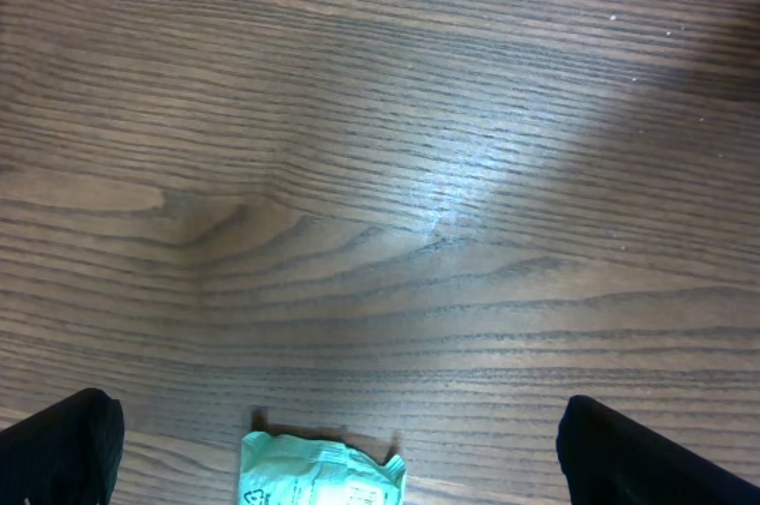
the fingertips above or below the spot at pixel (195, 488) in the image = above
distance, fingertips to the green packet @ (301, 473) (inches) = 5.2
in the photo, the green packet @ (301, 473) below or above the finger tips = below
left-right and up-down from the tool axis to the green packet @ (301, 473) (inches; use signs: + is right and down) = -0.5, 4.3
